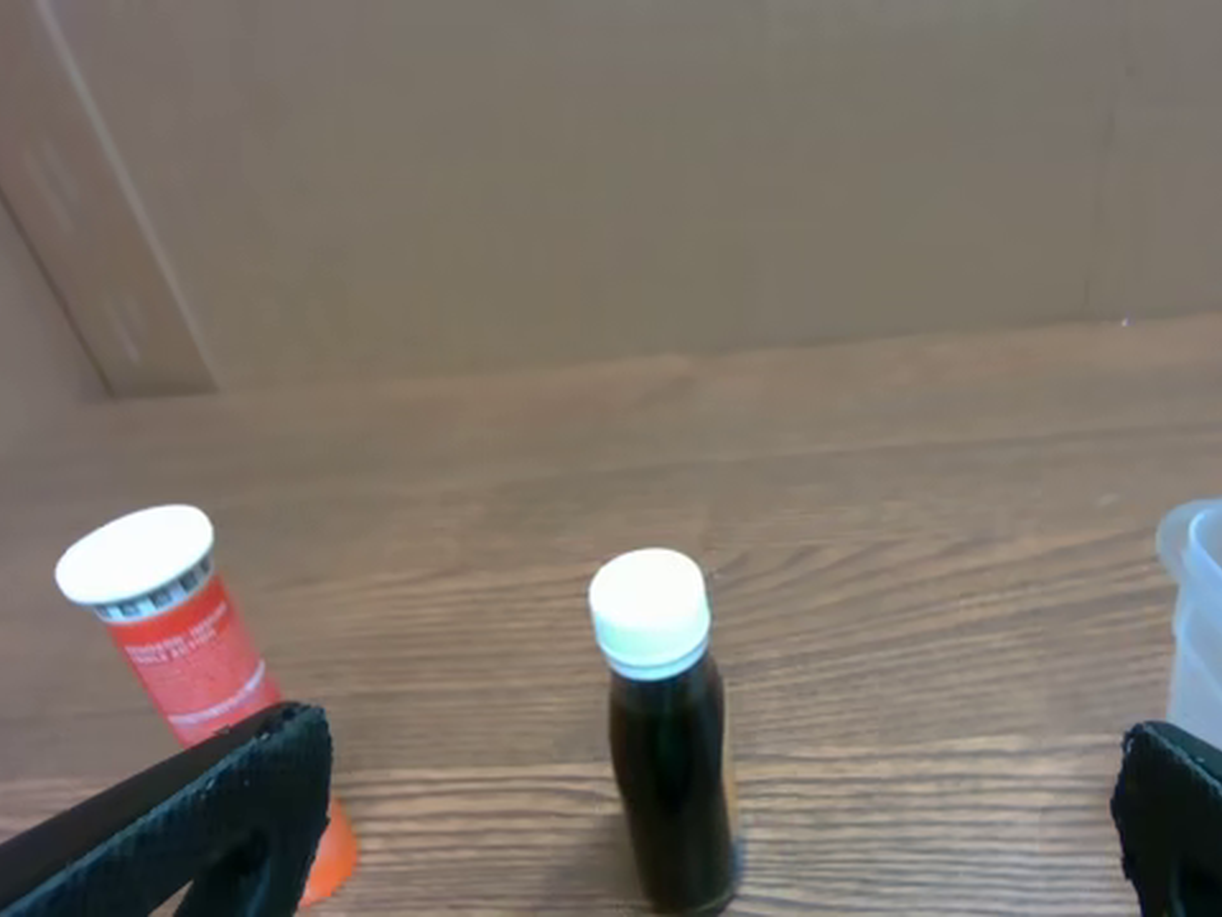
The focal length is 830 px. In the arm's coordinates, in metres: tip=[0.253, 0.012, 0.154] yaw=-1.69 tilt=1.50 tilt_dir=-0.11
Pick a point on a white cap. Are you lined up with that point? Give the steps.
White cap: at (138, 554)
Spot straight below the gripper: below the image
Error right in the image ≈ -0.150 m
Error up in the image ≈ 0.100 m
Image right, in the arm's axes = (cos(yaw), sin(yaw)) = (cos(-1.69), sin(-1.69)) = (-0.119, -0.993)
Image up, in the arm's axes = (-sin(yaw), cos(yaw)) = (0.993, -0.119)
Move = error right × image right + error up × image up = -0.150 × (-0.119, -0.993) + 0.100 × (0.993, -0.119) = (0.117, 0.137) m
New position = tip + move = (0.253, 0.012) + (0.117, 0.137) = (0.370, 0.149) m
Length of the move = √(0.117² + 0.137²) = 0.180 m
Lined up (within 0.02 m)? 0.180 ≥ 0.02, so no
